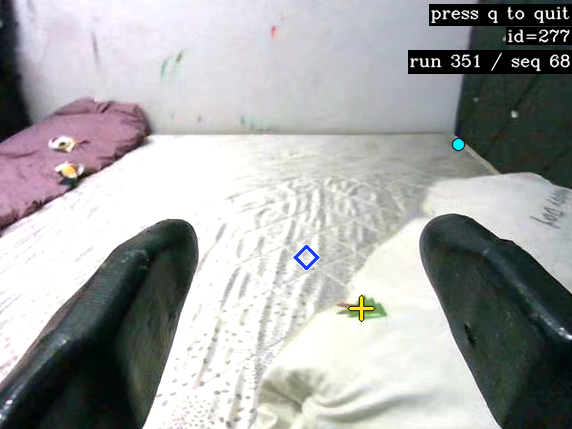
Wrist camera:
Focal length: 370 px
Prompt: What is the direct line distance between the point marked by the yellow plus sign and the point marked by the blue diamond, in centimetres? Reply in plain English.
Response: Roughly 32.0 centimeters.

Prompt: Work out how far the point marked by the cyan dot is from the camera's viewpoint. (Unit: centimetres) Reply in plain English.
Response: 125.4 centimeters, roughly.

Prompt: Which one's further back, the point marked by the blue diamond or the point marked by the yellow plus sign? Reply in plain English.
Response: That would be the point marked by the blue diamond.

